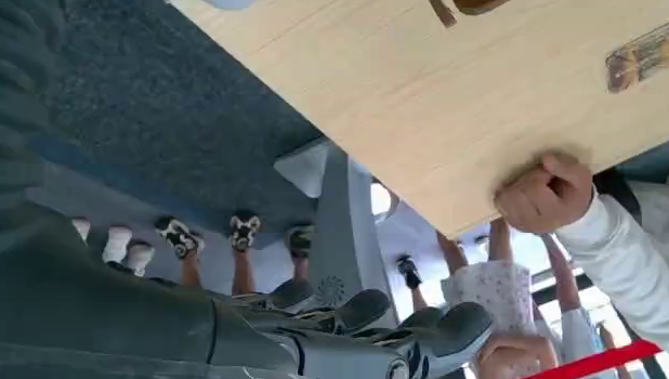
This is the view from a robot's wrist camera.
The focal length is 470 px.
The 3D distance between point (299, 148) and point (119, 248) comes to 0.84 m.
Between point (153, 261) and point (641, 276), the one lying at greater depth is point (153, 261).
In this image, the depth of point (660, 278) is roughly 0.61 m.
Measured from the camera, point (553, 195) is 0.49 m away.
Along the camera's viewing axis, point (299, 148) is 1.63 m out.
